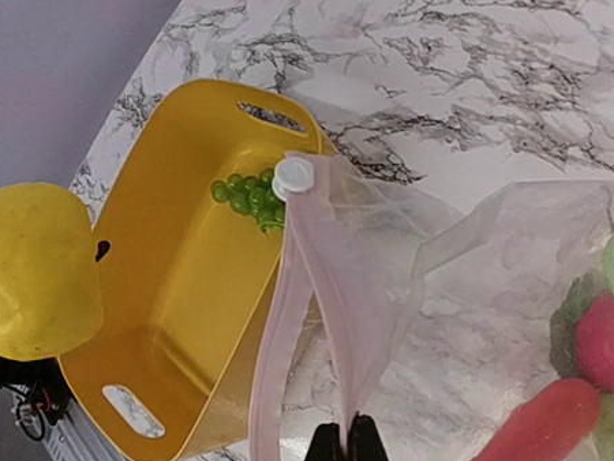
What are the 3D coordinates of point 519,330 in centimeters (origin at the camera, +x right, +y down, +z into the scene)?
(15.5, 7.6, 31.8)

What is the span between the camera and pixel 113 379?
42.2 centimetres

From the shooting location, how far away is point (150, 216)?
461mm

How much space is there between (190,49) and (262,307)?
452mm

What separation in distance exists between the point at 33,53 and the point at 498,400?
744 mm

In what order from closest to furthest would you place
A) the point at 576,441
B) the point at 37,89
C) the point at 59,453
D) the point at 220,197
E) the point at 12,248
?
the point at 12,248 < the point at 576,441 < the point at 220,197 < the point at 59,453 < the point at 37,89

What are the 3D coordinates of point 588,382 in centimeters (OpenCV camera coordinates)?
(17.4, 9.8, 24.8)

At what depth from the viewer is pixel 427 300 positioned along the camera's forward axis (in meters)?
0.361

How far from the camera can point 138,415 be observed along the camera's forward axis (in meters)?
0.440

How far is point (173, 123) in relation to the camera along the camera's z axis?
1.426 feet

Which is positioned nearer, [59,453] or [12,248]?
[12,248]

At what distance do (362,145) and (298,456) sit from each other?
28.8 cm

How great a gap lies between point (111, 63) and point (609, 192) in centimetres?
73.3

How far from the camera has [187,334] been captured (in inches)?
18.77

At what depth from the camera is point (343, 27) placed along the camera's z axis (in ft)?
1.593

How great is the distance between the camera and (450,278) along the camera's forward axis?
358 mm

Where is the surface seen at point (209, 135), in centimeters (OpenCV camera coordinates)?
(-10.0, -9.6, 46.7)

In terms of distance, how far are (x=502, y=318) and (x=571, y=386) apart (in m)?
0.086

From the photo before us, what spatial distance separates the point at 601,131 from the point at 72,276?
37.5 cm

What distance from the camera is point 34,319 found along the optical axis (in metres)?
0.153

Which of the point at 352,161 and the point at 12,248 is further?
the point at 352,161

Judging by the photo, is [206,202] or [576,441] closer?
[576,441]

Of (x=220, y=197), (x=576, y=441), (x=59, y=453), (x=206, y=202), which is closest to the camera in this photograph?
(x=576, y=441)
